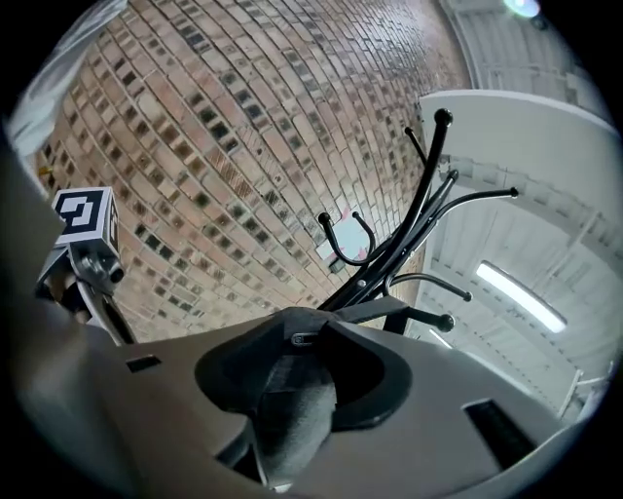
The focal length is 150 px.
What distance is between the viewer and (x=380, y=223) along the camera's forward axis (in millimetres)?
841

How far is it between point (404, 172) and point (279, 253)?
0.871m

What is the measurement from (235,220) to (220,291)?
0.326 m

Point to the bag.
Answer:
(293, 410)

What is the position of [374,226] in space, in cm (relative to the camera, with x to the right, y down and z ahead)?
(38.8, -12.3, 82.8)

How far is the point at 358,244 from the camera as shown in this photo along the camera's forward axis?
2.706 feet

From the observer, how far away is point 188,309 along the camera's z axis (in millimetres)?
526

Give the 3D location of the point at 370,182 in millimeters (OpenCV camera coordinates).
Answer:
(308, -324, 673)

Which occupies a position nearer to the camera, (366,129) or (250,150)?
(250,150)

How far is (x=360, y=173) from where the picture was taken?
625 mm

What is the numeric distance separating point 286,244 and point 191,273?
40.4 cm

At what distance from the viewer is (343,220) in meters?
0.697

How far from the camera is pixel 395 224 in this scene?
0.928 meters

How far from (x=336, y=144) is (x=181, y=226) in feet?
2.118

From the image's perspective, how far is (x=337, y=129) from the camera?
0.487 m

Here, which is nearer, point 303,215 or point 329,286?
point 303,215

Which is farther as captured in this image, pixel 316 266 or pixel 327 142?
pixel 316 266

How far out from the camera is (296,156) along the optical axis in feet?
1.564
